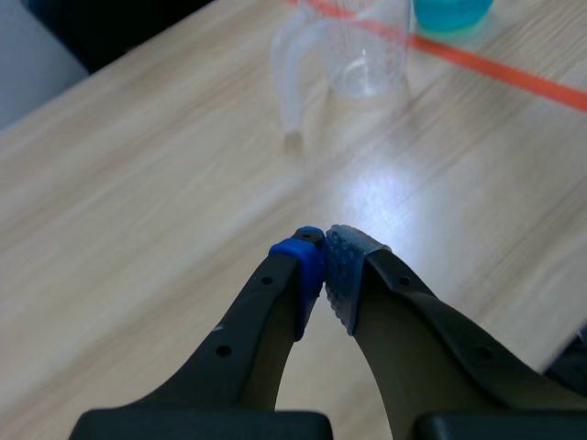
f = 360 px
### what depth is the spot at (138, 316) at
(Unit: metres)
Roughly 0.266 m.

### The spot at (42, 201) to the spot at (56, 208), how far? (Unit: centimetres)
About 2.7 cm, straight-line.

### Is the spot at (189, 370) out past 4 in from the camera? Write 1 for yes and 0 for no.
0

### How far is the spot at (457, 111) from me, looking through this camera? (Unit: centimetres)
Approximately 30.1 cm.

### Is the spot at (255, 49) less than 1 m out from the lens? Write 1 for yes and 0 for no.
1

